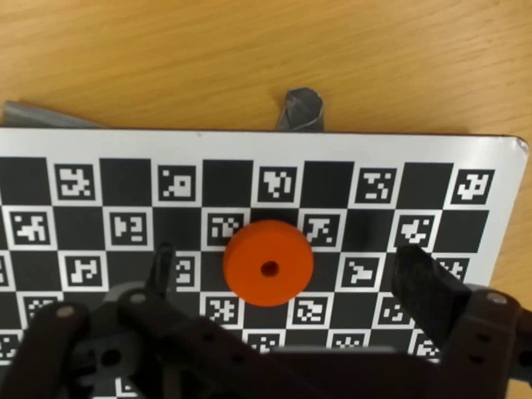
[INFO] camera-to-orange disc at 267,261 distance: 16.3 cm
[INFO] gripper opening for the orange disc at 267,261: 3.6 cm
[INFO] the checkered board at 14,218 distance from the orange disc at 267,261: 10.4 cm
